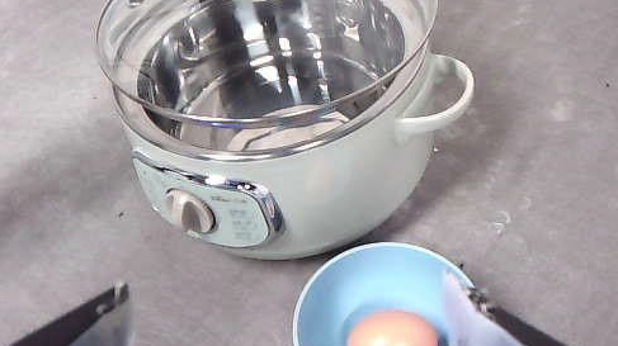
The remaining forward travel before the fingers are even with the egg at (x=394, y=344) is 189 mm.
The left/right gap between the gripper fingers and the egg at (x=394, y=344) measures 65 mm right.
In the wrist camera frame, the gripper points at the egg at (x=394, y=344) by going down.
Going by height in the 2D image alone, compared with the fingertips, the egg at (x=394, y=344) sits lower.
